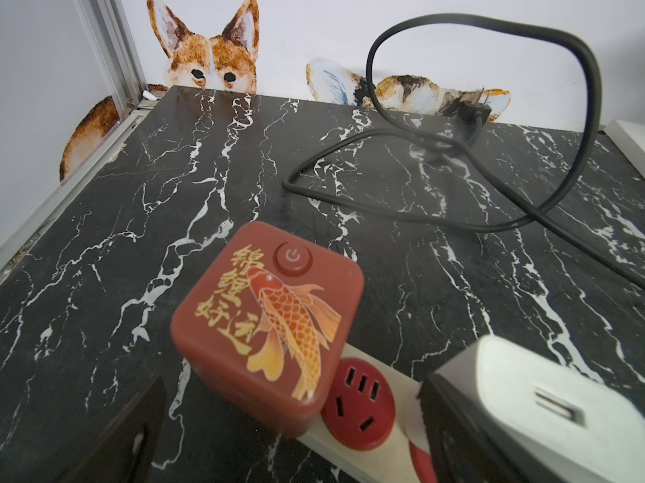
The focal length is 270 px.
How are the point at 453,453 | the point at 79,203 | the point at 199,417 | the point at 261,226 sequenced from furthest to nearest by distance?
the point at 79,203 → the point at 199,417 → the point at 261,226 → the point at 453,453

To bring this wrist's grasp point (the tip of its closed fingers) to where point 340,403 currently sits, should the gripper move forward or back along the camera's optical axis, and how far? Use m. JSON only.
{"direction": "forward", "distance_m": 0.037}

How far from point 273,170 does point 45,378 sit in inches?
8.97

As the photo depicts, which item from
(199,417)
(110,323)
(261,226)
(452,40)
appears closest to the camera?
(261,226)

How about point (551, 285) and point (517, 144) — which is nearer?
point (551, 285)

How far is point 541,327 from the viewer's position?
211 mm

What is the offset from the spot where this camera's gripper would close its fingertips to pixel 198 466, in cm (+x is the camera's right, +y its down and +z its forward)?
(-5.2, 5.6, 3.5)

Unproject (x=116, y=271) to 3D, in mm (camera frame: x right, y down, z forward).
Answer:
(-152, 21, 184)

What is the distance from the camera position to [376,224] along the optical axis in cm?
25.1

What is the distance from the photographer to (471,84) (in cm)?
39.5

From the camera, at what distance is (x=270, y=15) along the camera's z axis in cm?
33.5

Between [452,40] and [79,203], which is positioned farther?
[452,40]

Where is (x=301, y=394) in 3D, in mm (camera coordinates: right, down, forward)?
(-6, 41, 78)

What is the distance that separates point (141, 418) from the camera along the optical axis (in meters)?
0.07

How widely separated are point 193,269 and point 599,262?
338 mm

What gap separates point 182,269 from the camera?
19.4 centimetres

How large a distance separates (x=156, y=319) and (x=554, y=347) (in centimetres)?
26.8

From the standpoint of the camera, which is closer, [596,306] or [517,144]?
[596,306]

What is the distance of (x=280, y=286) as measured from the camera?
9.7cm

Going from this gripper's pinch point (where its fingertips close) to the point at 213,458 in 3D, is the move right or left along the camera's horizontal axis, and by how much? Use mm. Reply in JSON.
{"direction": "left", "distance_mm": 45}

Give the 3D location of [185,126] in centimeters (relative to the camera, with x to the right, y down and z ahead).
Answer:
(-16.7, -13.1, 30.9)

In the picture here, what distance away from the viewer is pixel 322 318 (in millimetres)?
92

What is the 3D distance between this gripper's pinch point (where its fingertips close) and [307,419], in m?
0.02

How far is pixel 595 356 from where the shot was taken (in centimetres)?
20.2

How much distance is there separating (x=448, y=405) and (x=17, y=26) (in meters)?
0.44

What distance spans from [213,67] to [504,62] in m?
0.40

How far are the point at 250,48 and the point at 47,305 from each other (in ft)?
1.18
